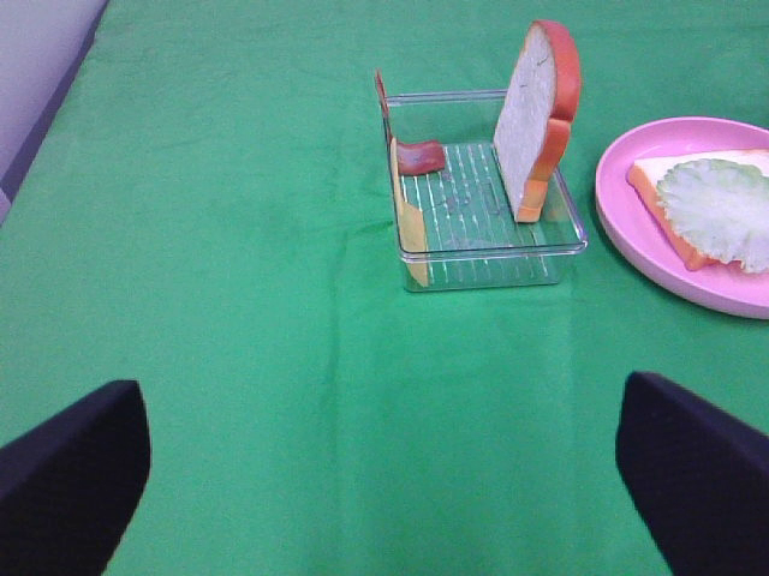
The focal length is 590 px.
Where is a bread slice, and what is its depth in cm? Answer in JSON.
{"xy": [532, 132], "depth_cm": 44.4}
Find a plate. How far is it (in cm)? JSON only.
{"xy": [716, 287], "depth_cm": 43.9}
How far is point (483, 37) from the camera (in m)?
0.68
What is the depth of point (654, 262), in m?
0.43
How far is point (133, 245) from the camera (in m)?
0.47
